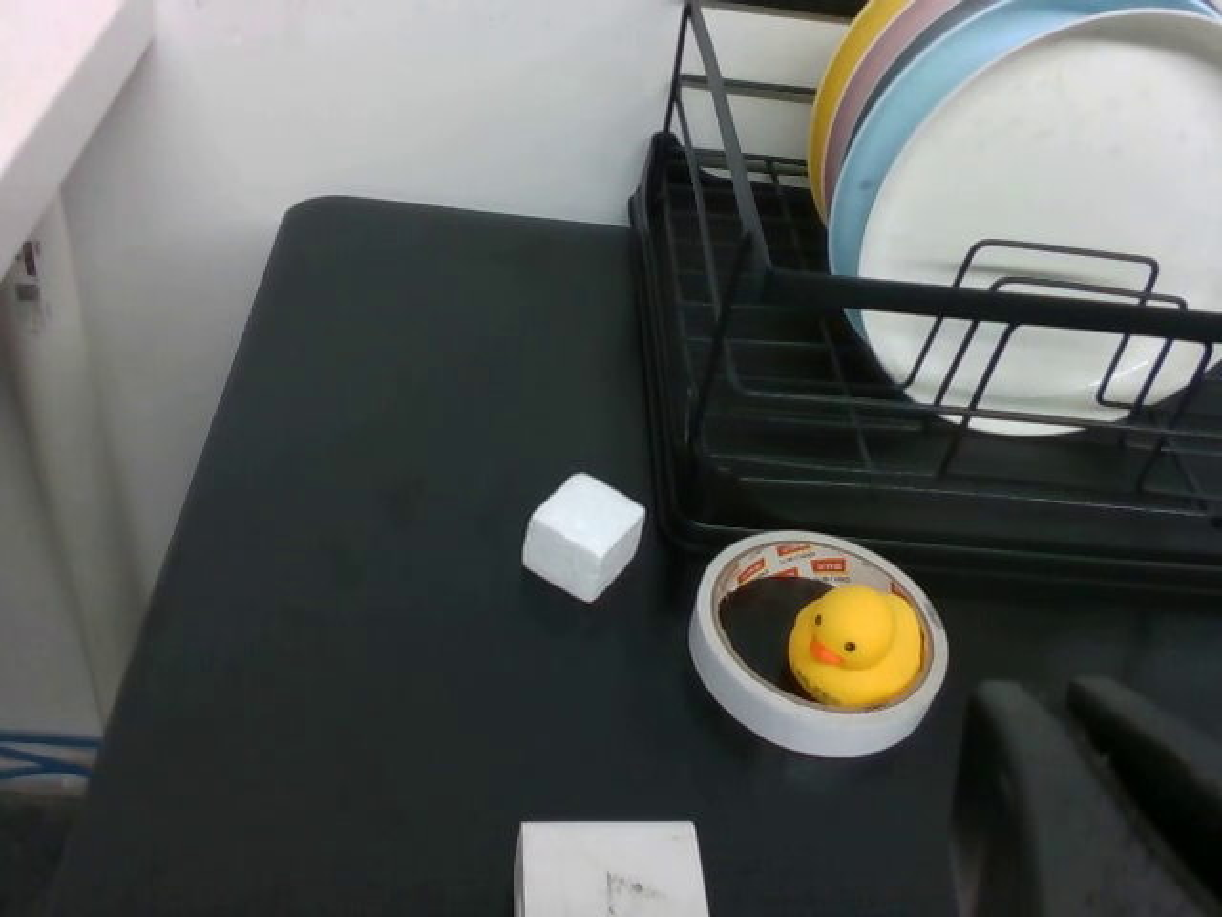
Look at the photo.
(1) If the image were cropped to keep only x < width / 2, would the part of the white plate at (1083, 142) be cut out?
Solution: yes
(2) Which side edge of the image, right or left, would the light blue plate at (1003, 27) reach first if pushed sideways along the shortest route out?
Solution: right
